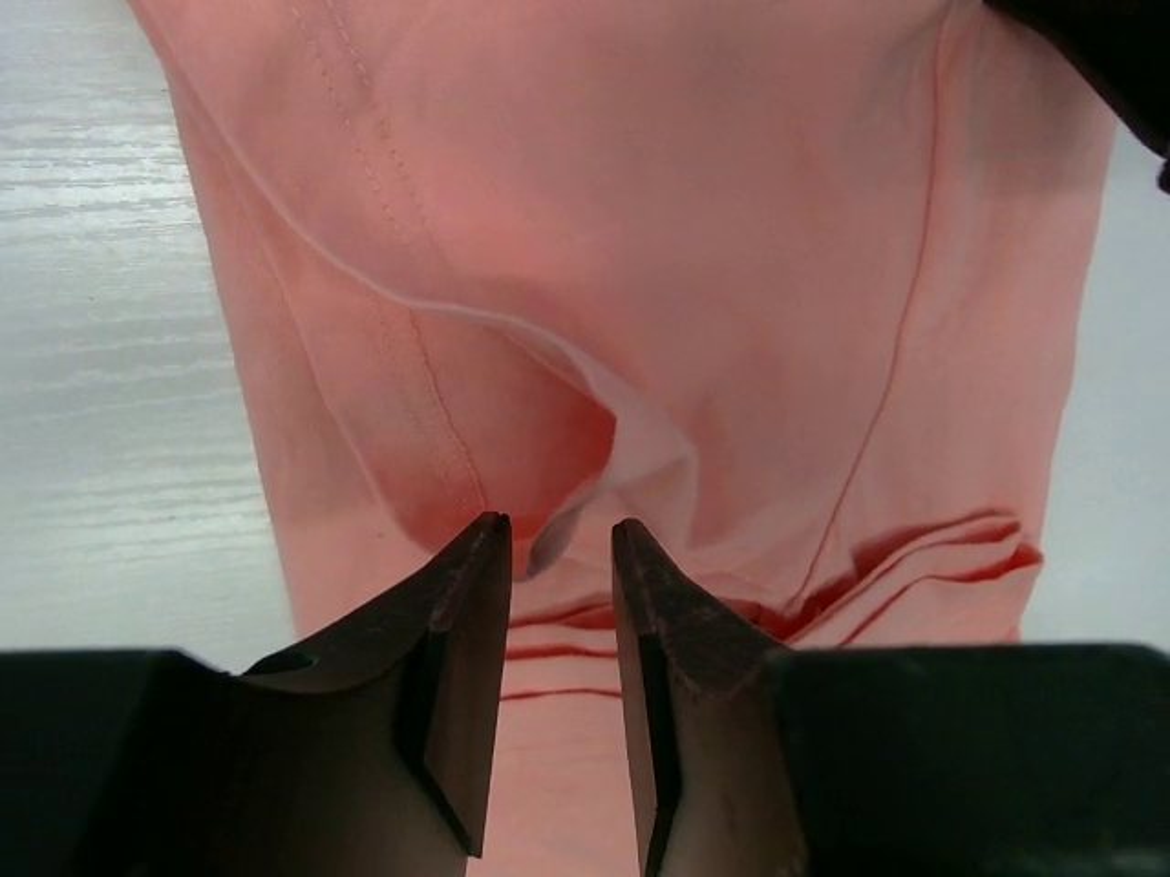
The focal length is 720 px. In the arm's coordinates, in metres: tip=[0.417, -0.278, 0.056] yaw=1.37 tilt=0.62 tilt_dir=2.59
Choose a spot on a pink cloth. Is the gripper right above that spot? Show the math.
Pink cloth: pixel (717, 273)
Spot straight below the gripper: (537, 476)
Offset right in the image ≈ 0.044 m
Offset up in the image ≈ 0.049 m
Image right, in the arm's axes = (cos(yaw), sin(yaw)) = (cos(1.37), sin(1.37)) = (0.199, 0.980)
Image up, in the arm's axes = (-sin(yaw), cos(yaw)) = (-0.980, 0.199)
Move = offset right × image right + offset up × image up = 0.044 × (0.199, 0.980) + 0.049 × (-0.980, 0.199) = (-0.039, 0.053) m
Goal = tip + move = (0.417, -0.278) + (-0.039, 0.053) = (0.378, -0.225) m
Distance to move = √((-0.039)² + 0.053²) = 0.066 m
Lined up (within 0.02 m)? 0.066 ≥ 0.02, so no
